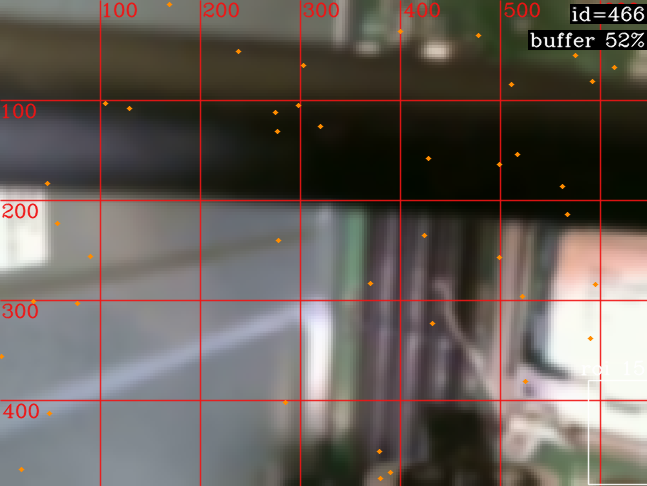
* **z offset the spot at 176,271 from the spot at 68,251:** 2.5 centimeters
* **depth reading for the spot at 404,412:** 20.3 centimeters
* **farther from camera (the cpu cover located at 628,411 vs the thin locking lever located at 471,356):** the thin locking lever
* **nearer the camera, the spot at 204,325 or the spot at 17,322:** the spot at 17,322
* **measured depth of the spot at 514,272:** 17.7 centimeters
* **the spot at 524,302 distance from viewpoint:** 17.6 centimeters
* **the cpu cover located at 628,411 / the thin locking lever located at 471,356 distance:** 4.6 centimeters
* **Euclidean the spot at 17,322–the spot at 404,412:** 12.1 centimeters
